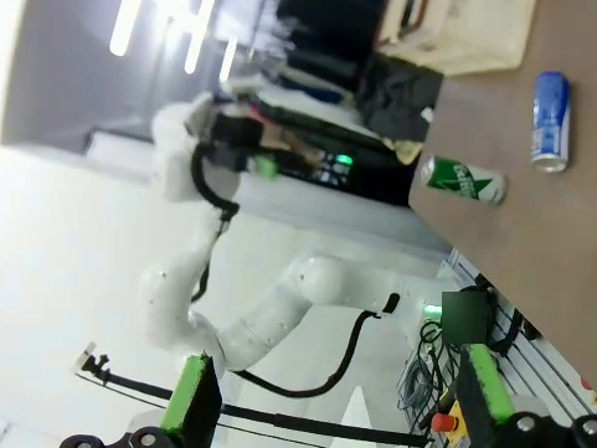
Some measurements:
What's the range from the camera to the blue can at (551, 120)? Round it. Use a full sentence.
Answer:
The distance from the camera to the blue can at (551, 120) is 51 cm.
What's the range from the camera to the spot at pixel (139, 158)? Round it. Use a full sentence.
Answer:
The distance from the camera to the spot at pixel (139, 158) is 166 cm.
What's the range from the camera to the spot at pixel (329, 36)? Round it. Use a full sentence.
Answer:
The distance from the camera to the spot at pixel (329, 36) is 150 cm.
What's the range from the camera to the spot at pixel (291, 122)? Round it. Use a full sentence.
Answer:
The distance from the camera to the spot at pixel (291, 122) is 159 cm.
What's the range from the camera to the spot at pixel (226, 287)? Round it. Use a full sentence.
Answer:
The distance from the camera to the spot at pixel (226, 287) is 168 cm.
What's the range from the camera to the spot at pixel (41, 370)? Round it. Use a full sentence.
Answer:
The distance from the camera to the spot at pixel (41, 370) is 182 cm.
